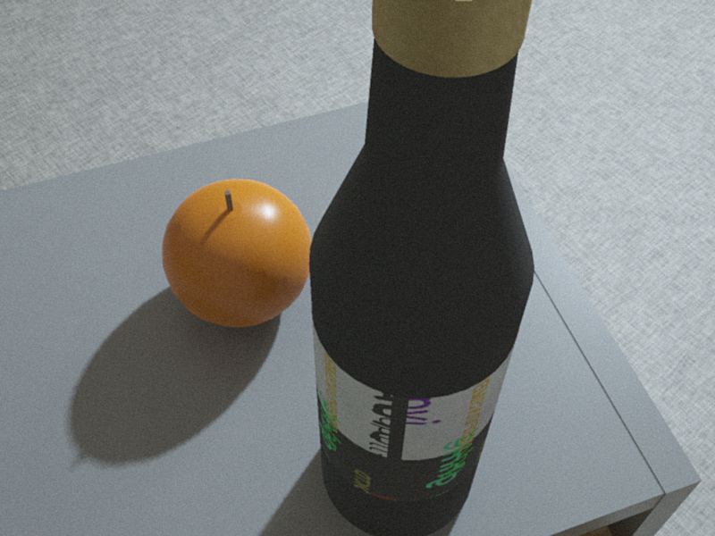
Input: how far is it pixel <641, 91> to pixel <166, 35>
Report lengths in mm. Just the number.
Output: 665
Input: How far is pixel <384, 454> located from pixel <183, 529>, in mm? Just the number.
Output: 106
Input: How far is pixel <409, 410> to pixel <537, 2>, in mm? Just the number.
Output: 1157
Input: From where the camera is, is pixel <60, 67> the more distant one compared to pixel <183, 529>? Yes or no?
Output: yes
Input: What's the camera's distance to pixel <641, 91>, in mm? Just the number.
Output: 1168
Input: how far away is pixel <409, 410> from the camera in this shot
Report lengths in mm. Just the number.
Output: 237
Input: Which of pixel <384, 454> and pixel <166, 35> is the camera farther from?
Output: pixel <166, 35>
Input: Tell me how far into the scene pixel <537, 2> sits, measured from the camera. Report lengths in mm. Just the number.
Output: 1279
